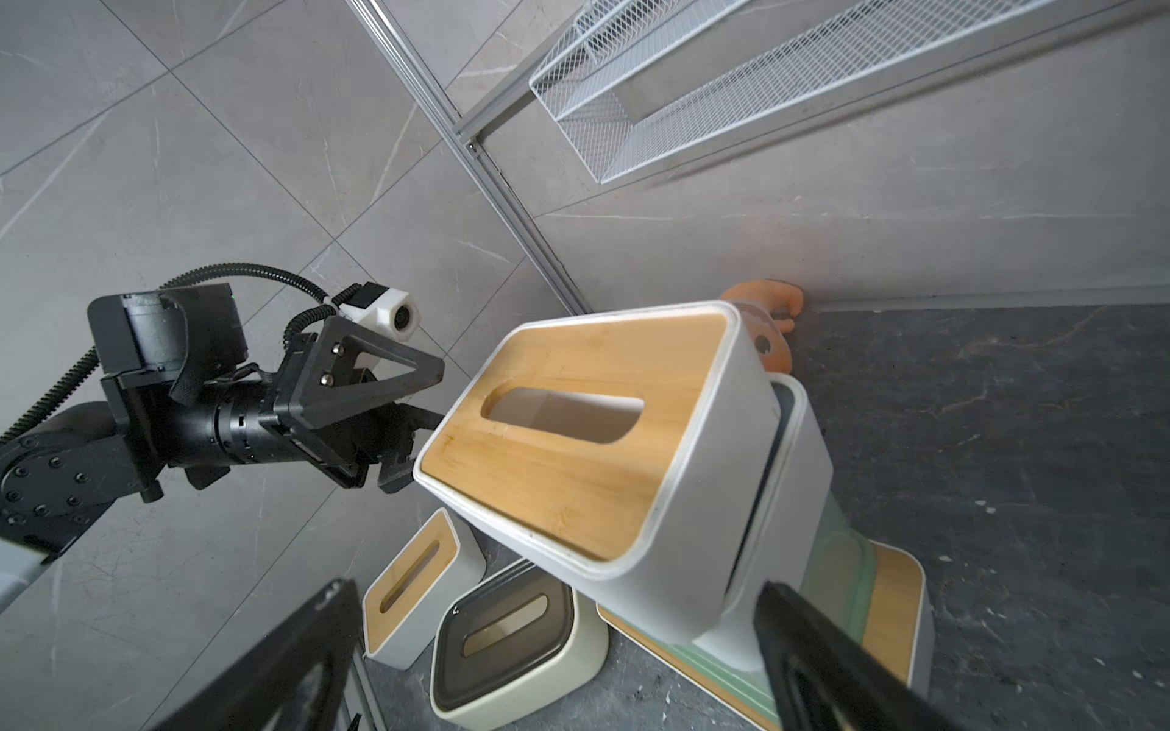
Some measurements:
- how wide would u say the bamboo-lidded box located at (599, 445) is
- 12.1cm
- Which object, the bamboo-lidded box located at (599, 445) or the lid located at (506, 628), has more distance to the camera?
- the lid
